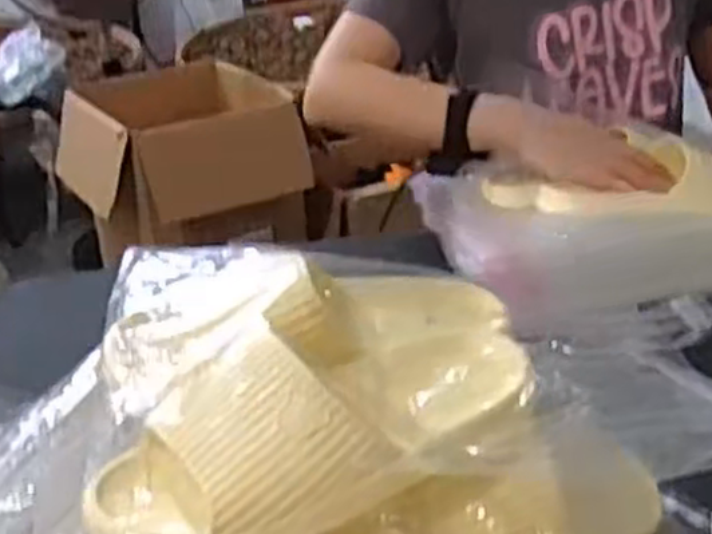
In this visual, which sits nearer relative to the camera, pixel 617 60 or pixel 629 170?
pixel 629 170

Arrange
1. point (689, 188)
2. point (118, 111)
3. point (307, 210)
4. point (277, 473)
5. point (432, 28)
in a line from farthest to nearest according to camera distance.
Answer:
point (118, 111)
point (307, 210)
point (432, 28)
point (689, 188)
point (277, 473)

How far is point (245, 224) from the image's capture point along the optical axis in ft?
8.013

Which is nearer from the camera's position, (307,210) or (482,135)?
(482,135)

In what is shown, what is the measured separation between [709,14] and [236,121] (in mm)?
1265

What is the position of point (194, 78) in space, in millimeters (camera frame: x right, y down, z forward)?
(-447, -524, 2845)

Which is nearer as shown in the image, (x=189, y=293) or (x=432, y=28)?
(x=189, y=293)

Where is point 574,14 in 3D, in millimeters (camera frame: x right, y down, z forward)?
(270, -311, 1245)

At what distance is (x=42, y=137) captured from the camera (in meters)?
2.702

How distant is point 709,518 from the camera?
647mm

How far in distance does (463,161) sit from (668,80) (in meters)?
0.349

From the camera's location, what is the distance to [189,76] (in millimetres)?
2840

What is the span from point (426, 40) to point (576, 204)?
34.6cm

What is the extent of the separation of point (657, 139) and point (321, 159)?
1.668 meters

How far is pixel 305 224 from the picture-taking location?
2582 mm

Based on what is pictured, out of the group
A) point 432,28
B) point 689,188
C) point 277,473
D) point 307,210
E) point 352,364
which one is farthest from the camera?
point 307,210

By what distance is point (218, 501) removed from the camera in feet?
1.488

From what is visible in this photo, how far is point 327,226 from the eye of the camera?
2616mm

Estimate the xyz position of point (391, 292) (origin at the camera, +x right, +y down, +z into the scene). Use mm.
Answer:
(23, 16, 646)

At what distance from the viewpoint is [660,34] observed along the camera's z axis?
1.276 metres

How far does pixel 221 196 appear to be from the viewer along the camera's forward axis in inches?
93.36

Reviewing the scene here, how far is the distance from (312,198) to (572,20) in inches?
54.95

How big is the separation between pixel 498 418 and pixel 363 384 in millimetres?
78
